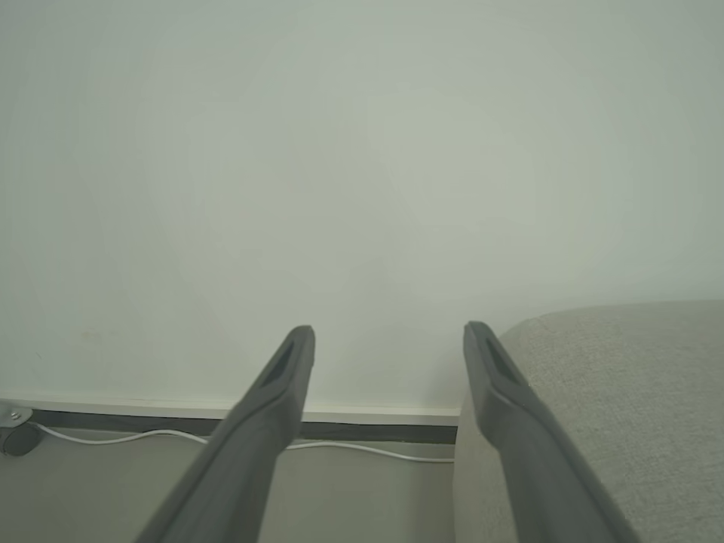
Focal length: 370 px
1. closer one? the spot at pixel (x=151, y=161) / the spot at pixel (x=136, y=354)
the spot at pixel (x=151, y=161)
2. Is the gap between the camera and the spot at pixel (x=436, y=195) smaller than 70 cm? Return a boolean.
true
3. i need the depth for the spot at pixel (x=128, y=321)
58.5 cm
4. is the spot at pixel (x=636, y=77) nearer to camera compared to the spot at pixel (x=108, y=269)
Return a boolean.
true
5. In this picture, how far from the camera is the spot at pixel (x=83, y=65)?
42.4 cm
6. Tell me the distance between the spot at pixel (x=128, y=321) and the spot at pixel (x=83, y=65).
34.6 cm
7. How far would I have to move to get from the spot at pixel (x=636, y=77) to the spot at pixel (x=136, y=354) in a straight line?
76.3 cm
